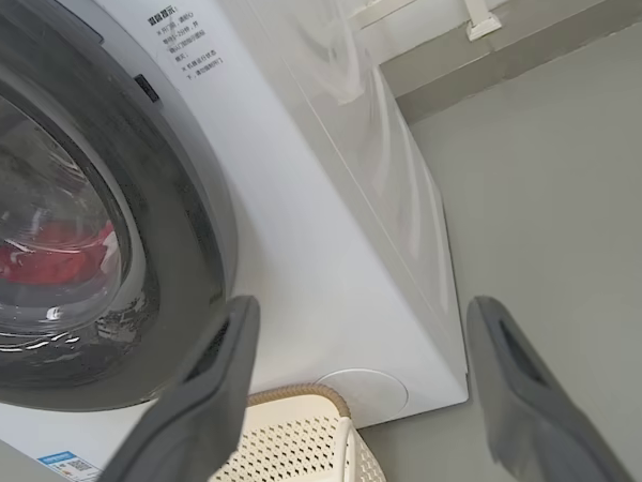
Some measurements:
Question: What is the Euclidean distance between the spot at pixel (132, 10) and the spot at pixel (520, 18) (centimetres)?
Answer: Approximately 107.0cm.

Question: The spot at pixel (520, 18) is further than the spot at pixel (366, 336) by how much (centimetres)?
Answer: Approximately 65.9cm.

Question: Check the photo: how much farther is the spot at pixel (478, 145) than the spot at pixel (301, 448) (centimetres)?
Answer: Approximately 39.9cm.

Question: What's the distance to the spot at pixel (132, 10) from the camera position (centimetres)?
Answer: Approximately 36.1cm.

